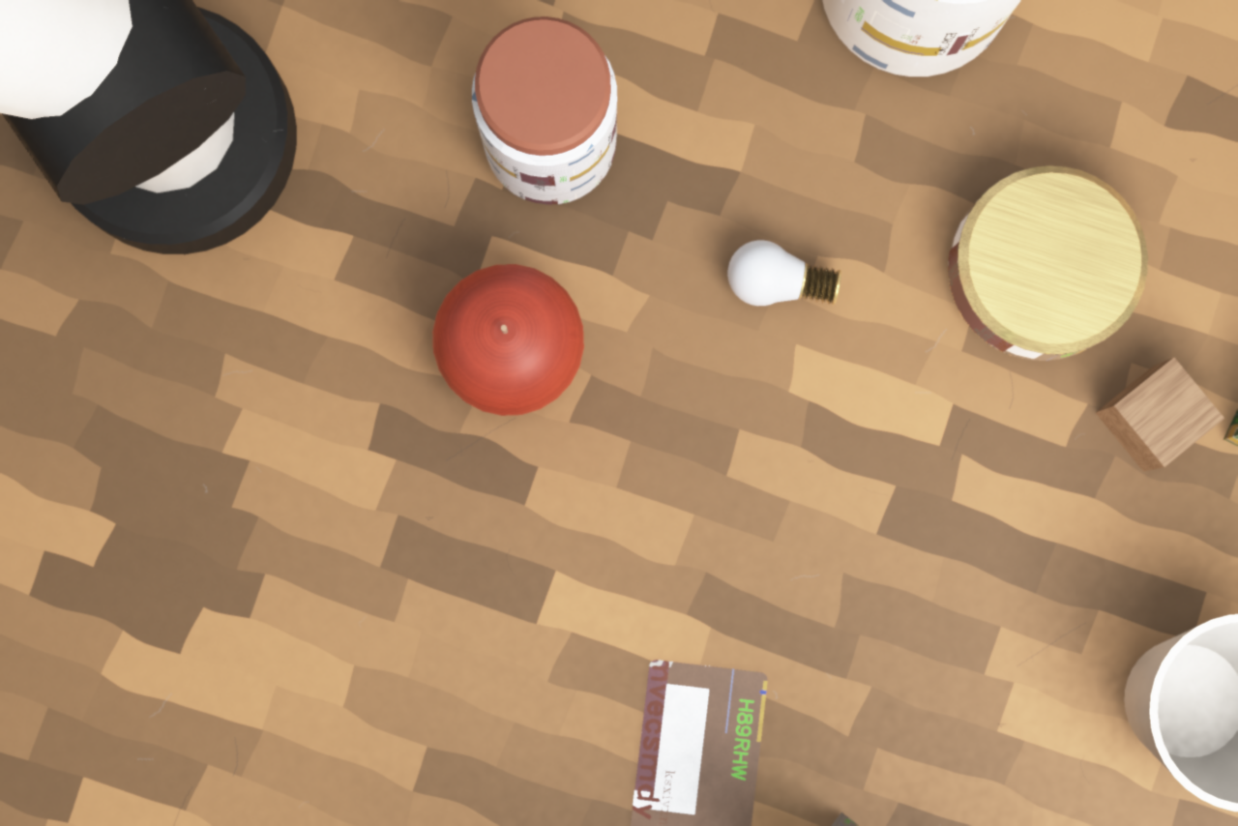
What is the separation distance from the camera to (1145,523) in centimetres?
90.6

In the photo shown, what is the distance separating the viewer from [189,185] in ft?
2.885

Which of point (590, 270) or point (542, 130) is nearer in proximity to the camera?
point (542, 130)

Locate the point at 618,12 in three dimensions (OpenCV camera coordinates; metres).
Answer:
(0.000, -0.187, 0.926)

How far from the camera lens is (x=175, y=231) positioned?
2.889 ft

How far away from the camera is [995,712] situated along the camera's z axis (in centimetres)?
89.8

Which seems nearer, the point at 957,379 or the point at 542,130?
the point at 542,130

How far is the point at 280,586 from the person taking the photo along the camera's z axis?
35.50 inches

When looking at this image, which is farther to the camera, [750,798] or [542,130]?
[750,798]

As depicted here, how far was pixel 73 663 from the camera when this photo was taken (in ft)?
2.947

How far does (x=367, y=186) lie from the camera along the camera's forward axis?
918 millimetres

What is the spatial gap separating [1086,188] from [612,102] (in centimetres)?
22.0

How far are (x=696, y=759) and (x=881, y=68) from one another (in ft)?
1.077

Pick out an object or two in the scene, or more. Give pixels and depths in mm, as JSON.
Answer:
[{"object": "can", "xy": [1047, 263], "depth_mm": 881}, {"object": "jar", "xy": [545, 109], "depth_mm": 809}]

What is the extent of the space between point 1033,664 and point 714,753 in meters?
0.151

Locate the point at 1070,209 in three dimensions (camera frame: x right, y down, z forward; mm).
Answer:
(201, -91, 883)

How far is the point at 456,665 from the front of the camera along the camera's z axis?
89.9 centimetres

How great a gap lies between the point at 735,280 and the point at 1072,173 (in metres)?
0.157
